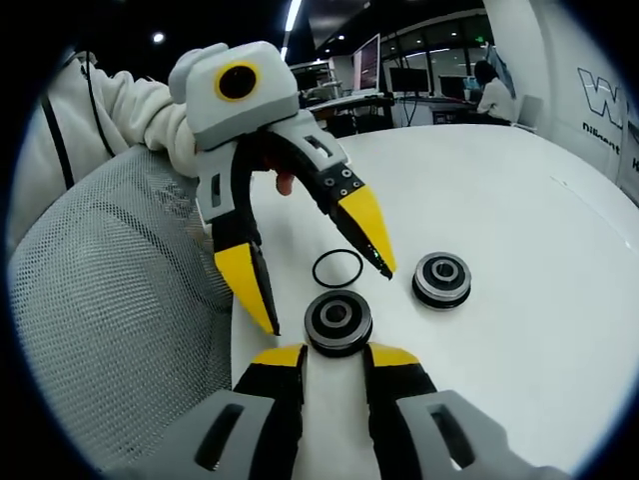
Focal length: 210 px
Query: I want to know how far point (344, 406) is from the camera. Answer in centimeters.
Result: 10 cm.
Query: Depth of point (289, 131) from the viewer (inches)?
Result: 5 in.
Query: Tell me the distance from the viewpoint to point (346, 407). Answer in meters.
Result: 0.10 m.
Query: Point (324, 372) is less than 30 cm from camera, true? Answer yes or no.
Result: Yes.
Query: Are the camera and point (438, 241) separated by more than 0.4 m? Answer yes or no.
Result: No.
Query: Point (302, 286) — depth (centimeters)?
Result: 17 cm.
